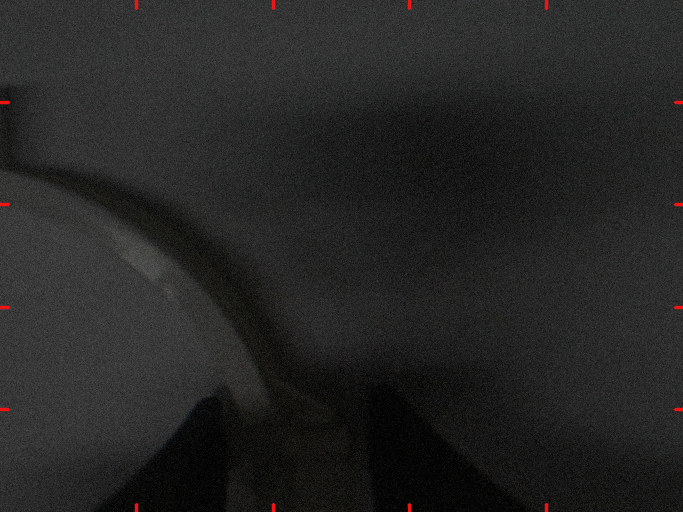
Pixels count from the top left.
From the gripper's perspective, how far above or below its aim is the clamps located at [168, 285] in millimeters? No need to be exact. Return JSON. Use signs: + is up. {"up_mm": 33}
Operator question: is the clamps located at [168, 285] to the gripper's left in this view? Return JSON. {"value": true}
